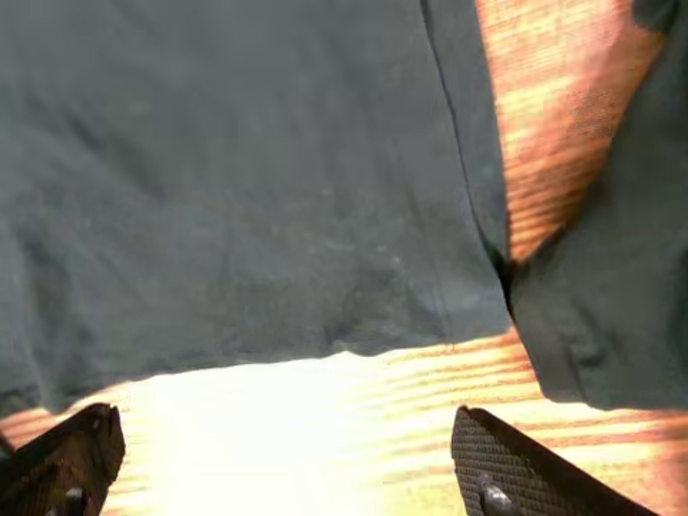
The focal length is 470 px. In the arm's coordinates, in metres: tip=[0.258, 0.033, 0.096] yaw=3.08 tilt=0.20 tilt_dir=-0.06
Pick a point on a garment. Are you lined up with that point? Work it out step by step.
Garment: at (165, 187)
Where the gripper would land: (340, 232)
Error right in the picture ≈ -0.078 m
Error up in the picture ≈ 0.014 m
Picture right, in the arm's axes = (cos(yaw), sin(yaw)) = (cos(3.08), sin(3.08)) = (-0.998, 0.062)
Picture up, in the arm's axes = (-sin(yaw), cos(yaw)) = (-0.062, -0.998)
Move = error right × picture right + error up × picture up = -0.078 × (-0.998, 0.062) + 0.014 × (-0.062, -0.998) = (0.077, -0.019) m
New position = tip + move = (0.258, 0.033) + (0.077, -0.019) = (0.335, 0.014) m
Distance to move = √(0.077² + (-0.019)²) = 0.079 m
Lined up (within 0.02 m)? 0.079 ≥ 0.02, so no
